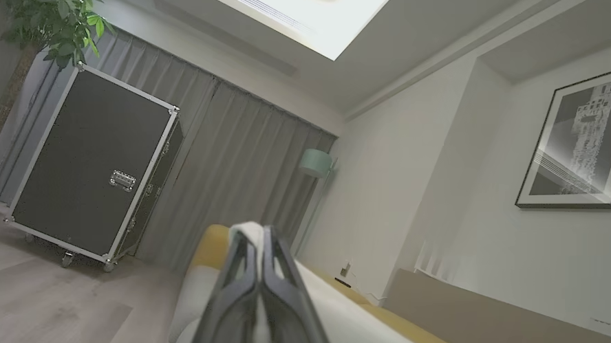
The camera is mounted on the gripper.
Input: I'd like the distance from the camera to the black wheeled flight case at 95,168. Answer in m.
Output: ~2.05 metres
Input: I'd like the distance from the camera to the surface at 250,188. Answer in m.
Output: ~3.46 metres
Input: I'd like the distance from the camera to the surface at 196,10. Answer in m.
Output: ~3.02 metres
